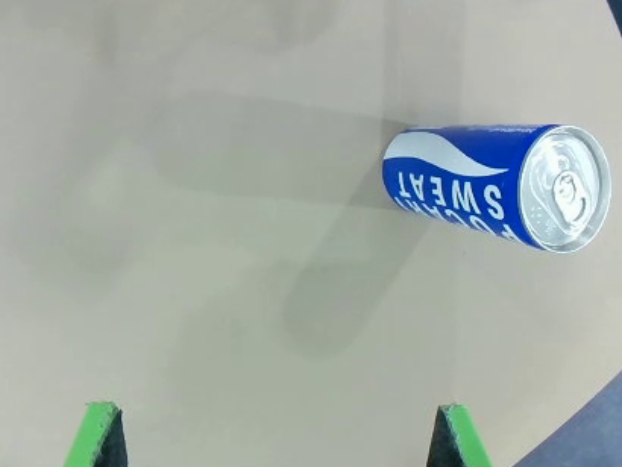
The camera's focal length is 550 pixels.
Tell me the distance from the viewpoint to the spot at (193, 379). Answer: ~30.7 centimeters
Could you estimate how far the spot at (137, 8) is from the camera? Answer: ~26.6 centimeters
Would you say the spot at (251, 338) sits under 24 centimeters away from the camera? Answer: No
